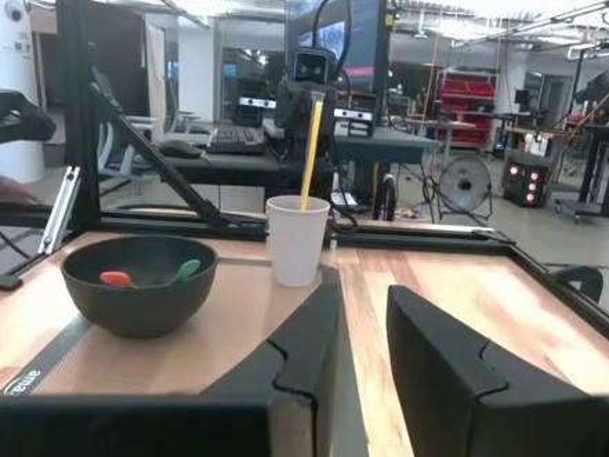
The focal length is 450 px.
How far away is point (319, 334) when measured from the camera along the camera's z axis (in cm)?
7.6

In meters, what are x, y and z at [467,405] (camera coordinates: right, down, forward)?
(0.023, 0.024, 0.061)

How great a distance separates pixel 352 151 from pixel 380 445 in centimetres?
95.6

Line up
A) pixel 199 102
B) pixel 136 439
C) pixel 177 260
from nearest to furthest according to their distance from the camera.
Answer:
pixel 136 439 < pixel 177 260 < pixel 199 102

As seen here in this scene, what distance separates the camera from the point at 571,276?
2.067 feet

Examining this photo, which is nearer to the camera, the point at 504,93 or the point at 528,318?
the point at 528,318

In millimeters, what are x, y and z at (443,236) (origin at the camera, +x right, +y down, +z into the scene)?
(263, 15, 828)

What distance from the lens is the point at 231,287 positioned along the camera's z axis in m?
0.59

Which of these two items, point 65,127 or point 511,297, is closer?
point 511,297

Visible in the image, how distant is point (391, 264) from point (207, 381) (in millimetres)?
384

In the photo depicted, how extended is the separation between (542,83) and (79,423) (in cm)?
619.4

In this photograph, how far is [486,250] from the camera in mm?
782

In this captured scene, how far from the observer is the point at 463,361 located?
0.217 feet

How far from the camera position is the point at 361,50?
103.5 centimetres

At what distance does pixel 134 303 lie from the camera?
1.344ft

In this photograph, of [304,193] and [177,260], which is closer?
[177,260]

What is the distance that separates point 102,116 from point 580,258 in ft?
13.03

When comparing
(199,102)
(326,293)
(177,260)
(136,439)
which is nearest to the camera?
(136,439)

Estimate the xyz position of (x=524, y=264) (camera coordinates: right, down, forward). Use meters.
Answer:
(0.361, 0.059, 0.716)

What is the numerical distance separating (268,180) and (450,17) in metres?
4.98

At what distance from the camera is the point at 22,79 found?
3.57 m

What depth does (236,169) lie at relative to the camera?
1.14 metres

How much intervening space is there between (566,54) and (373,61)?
5580 mm
